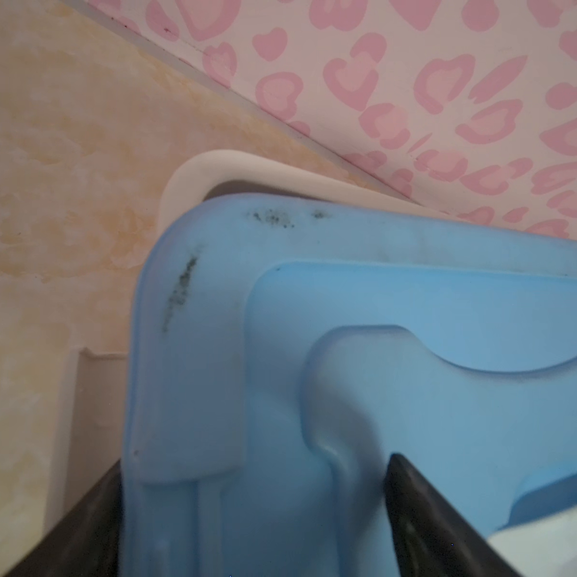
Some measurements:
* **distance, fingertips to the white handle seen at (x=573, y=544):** 13.2 centimetres
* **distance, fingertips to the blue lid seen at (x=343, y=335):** 4.6 centimetres
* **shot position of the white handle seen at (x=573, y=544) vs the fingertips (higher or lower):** lower
